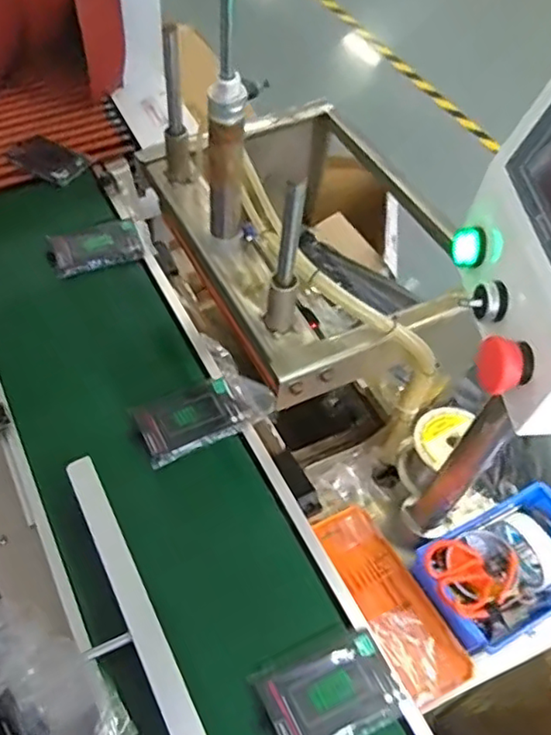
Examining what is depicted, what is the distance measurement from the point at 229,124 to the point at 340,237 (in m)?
1.12

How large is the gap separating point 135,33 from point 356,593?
1.00 meters

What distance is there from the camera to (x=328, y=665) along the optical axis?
61.3cm

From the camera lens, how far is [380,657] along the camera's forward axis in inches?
24.51

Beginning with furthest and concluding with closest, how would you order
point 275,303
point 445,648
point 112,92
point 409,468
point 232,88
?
point 112,92 → point 409,468 → point 445,648 → point 275,303 → point 232,88

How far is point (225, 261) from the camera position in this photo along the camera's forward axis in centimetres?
69.2

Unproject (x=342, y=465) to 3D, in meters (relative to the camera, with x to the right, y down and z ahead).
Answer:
(0.087, 0.136, 0.840)

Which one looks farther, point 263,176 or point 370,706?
point 263,176

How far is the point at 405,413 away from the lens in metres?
0.79

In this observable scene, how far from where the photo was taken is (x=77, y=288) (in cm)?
90.1

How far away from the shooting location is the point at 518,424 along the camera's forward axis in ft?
1.44

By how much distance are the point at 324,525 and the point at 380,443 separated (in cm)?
13.8

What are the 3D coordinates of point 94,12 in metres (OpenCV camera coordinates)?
(-0.318, -0.608, 1.079)

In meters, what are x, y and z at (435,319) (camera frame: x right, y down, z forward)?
(0.159, -0.045, 0.658)

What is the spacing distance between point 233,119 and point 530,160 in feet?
0.86

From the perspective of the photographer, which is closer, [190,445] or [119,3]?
[190,445]

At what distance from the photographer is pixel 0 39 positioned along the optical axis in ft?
3.40

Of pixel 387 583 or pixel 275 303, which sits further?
pixel 387 583

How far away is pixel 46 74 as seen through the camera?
44.67 inches

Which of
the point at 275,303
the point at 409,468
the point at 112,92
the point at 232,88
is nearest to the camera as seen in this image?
the point at 232,88

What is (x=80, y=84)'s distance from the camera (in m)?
1.17

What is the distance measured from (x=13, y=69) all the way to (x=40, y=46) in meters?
0.07

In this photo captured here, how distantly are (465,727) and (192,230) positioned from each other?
45.80 inches
